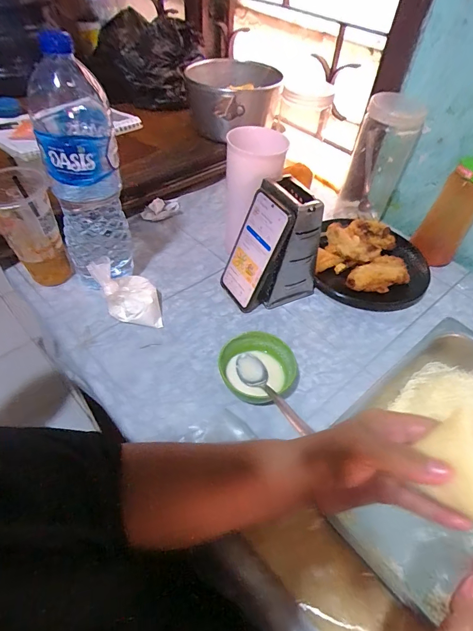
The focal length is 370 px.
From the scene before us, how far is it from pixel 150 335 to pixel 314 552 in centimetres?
32.6

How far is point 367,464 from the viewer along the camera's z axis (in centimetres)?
25.8

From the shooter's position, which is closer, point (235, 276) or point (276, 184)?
point (276, 184)

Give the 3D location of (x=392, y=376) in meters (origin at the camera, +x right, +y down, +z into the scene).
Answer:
(0.190, 0.074, 0.445)

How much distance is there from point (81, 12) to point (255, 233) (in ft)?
3.737

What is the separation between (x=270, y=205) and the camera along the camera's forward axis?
1.608 ft

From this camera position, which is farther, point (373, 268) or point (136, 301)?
point (373, 268)

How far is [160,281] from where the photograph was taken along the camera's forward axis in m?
0.591

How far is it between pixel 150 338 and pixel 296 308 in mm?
226

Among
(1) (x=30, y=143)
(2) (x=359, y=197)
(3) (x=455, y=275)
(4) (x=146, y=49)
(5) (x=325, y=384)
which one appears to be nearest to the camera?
(5) (x=325, y=384)

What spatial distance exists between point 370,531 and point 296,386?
0.577 feet

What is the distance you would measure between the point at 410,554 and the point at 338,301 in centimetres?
34.3

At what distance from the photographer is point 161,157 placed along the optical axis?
69.4 centimetres

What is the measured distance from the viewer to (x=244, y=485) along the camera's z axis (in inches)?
11.98

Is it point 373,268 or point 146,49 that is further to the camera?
point 146,49

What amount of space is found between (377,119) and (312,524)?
594mm

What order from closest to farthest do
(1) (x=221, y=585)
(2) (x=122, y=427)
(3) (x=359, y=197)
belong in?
(1) (x=221, y=585) → (2) (x=122, y=427) → (3) (x=359, y=197)

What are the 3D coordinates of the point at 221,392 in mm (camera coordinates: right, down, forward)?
(-20, 98, 468)

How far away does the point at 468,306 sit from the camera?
603 mm

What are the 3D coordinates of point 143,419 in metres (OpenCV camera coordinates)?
(-0.111, 0.124, 0.435)

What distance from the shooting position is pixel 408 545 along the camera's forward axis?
0.366 meters

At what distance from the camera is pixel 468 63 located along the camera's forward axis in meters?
0.541

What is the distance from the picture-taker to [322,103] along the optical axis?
2.109 ft
